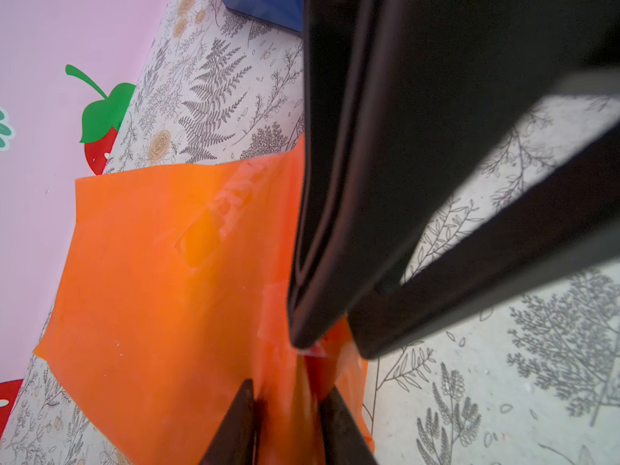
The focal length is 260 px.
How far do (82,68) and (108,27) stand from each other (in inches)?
2.71

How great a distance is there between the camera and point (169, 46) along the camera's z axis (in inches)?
13.82

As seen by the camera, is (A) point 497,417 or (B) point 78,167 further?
(B) point 78,167

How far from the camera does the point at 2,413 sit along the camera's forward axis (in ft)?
1.023

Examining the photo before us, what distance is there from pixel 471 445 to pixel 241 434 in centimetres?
11.6

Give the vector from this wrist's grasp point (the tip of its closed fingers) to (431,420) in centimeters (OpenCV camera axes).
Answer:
(6.6, 3.3, 3.7)

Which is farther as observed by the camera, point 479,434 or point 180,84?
point 180,84

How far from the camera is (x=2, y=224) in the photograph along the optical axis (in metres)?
0.296

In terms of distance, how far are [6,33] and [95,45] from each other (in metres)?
0.087

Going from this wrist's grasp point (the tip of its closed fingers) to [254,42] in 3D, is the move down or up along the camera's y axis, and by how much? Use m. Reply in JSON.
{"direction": "up", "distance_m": 0.234}

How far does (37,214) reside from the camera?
32.0 centimetres

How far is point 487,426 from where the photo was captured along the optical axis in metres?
0.122

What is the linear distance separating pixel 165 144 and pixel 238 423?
0.305m

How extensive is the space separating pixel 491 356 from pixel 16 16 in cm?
53.9

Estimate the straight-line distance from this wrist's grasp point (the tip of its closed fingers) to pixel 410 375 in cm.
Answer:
7.6

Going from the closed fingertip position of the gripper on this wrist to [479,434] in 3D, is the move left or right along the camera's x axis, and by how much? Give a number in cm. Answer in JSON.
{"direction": "right", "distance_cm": 8.4}

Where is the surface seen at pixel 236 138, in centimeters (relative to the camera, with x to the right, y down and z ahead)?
(-6.9, -8.2, 24.3)

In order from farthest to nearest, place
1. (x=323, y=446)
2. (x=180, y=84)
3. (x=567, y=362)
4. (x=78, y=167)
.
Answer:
1. (x=78, y=167)
2. (x=180, y=84)
3. (x=567, y=362)
4. (x=323, y=446)

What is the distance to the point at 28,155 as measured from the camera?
30.9 cm

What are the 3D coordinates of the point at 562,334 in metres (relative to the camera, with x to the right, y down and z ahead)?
(0.110, 0.042, 0.121)

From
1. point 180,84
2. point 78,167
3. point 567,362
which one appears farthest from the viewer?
point 78,167

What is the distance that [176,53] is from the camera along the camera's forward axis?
336 mm

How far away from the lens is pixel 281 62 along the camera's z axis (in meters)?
0.242

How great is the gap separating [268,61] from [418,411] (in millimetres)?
281

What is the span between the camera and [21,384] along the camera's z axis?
32.5cm

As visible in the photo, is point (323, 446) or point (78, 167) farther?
point (78, 167)

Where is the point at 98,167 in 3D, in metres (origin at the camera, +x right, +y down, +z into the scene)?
(-0.314, -0.091, 0.368)
